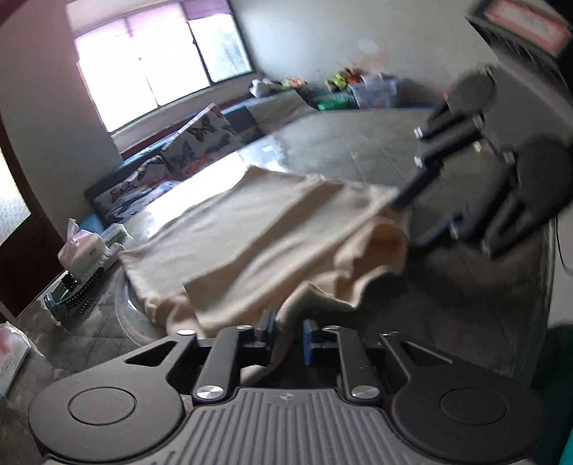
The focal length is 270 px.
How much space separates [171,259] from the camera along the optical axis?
33.3cm

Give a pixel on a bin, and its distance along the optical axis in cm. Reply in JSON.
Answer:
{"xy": [358, 89], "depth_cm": 196.6}

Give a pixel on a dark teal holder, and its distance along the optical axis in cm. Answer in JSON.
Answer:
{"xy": [75, 294], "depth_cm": 31.3}

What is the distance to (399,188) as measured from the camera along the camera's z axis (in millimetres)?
300

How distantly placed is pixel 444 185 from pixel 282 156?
1.134 ft

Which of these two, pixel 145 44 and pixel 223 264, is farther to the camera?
pixel 145 44

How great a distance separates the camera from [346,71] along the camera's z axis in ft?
6.880

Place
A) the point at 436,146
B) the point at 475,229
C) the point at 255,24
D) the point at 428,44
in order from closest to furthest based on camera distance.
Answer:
the point at 475,229 → the point at 436,146 → the point at 428,44 → the point at 255,24

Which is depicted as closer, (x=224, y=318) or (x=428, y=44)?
(x=224, y=318)

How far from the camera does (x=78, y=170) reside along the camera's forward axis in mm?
1532

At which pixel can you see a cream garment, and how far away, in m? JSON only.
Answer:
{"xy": [272, 229], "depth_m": 0.282}

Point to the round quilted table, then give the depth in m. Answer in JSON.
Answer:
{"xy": [358, 150], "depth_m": 0.440}

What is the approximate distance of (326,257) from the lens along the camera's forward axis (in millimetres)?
218

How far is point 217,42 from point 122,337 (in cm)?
362.3

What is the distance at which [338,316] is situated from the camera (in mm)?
187

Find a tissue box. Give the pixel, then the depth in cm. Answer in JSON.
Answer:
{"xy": [84, 250], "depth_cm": 37.6}

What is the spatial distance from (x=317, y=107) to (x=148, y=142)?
5.652ft

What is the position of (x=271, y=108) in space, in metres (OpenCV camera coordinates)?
(-0.147, -1.350, 2.247)

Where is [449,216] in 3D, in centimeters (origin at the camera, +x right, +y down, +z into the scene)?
(11.5, -2.5, 16.3)

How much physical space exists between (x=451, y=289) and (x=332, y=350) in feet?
0.405

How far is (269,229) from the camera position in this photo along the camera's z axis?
28.3cm

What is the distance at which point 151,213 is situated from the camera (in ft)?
1.727
